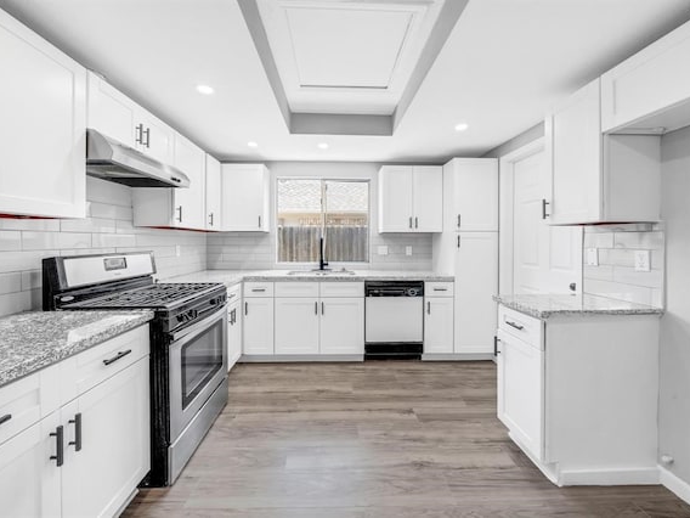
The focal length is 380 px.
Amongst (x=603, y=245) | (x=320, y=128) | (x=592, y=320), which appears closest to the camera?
(x=592, y=320)

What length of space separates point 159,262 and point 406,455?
8.40 ft

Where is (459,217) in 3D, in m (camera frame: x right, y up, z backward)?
(1.19, 0.43, -3.89)

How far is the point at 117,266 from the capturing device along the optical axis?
2.47 m

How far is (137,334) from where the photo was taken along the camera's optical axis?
1.75 m

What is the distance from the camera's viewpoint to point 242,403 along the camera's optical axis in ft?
9.58

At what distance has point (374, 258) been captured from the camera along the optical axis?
461 cm

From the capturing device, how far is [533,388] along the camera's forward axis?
2043mm

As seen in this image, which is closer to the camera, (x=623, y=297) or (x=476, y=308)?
(x=623, y=297)

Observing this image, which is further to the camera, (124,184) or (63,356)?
(124,184)

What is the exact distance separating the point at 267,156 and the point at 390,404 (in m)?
2.93

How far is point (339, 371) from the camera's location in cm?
365

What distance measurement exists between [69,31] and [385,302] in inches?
124

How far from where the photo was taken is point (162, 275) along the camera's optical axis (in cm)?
338

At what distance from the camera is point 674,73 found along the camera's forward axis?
1561 millimetres

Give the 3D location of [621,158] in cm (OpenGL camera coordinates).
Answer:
(146, 53, -198)

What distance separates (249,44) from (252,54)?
0.31ft

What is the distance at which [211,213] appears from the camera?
3.79 m

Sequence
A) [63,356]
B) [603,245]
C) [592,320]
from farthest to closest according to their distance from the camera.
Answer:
[603,245] → [592,320] → [63,356]

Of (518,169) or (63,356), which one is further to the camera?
(518,169)

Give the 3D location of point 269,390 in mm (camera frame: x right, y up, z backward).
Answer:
(-641, -1111, -3162)

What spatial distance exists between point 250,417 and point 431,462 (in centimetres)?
129

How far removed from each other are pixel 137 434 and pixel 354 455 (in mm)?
1163
